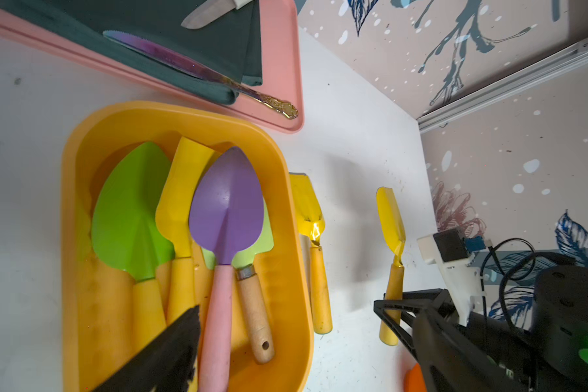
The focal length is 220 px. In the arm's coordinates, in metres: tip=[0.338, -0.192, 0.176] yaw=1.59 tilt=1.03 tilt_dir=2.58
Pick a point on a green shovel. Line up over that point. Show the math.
Green shovel: pixel (132, 210)
Where the gripper would land: (195, 292)
Error right in the image ≈ -0.062 m
Error up in the image ≈ 0.061 m
Image right, in the arm's axes = (cos(yaw), sin(yaw)) = (cos(1.59), sin(1.59)) = (-0.019, 1.000)
Image up, in the arm's axes = (-sin(yaw), cos(yaw)) = (-1.000, -0.019)
Move = error right * image right + error up * image up = -0.062 * (-0.019, 1.000) + 0.061 * (-1.000, -0.019) = (-0.060, -0.063) m
New position = tip + move = (0.338, -0.192) + (-0.060, -0.063) = (0.278, -0.255) m
Distance to move = sqrt((-0.060)^2 + (-0.063)^2) = 0.087 m
Already lined up (within 0.02 m)? 0.087 >= 0.02, so no
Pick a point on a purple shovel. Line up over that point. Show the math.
Purple shovel: pixel (226, 206)
Where the gripper would land: (195, 292)
Error right in the image ≈ 0.011 m
Error up in the image ≈ 0.076 m
Image right, in the arm's axes = (cos(yaw), sin(yaw)) = (cos(1.59), sin(1.59)) = (-0.019, 1.000)
Image up, in the arm's axes = (-sin(yaw), cos(yaw)) = (-1.000, -0.019)
Move = error right * image right + error up * image up = 0.011 * (-0.019, 1.000) + 0.076 * (-1.000, -0.019) = (-0.076, 0.010) m
New position = tip + move = (0.338, -0.192) + (-0.076, 0.010) = (0.262, -0.182) m
Distance to move = sqrt((-0.076)^2 + 0.010^2) = 0.077 m
Already lined up (within 0.02 m)? 0.077 >= 0.02, so no
